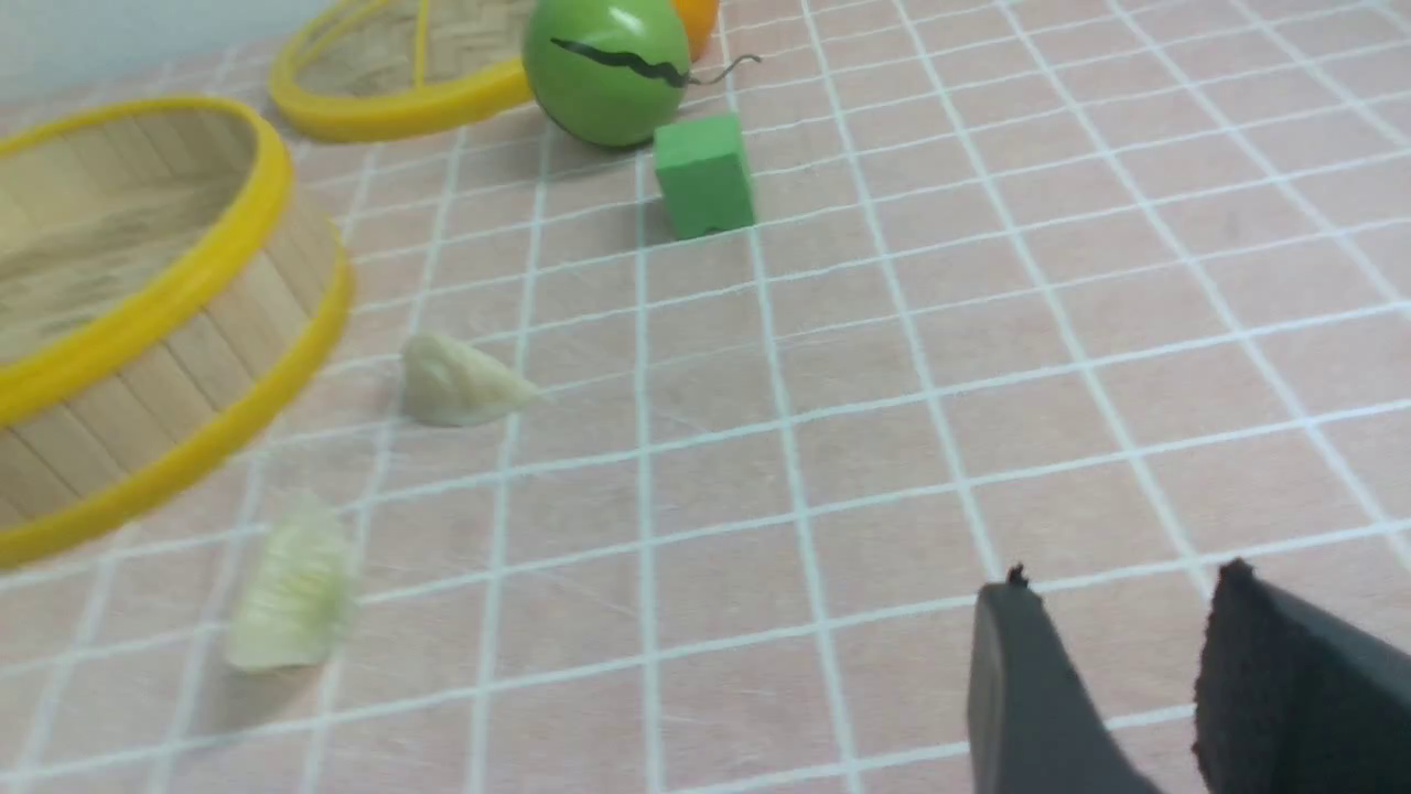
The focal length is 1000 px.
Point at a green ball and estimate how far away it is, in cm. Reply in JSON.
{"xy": [604, 45], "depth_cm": 42.9}
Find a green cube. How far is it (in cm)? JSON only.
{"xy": [698, 150], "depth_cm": 39.4}
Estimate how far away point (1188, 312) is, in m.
0.32
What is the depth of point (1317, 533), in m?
0.25
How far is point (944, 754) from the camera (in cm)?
23.5
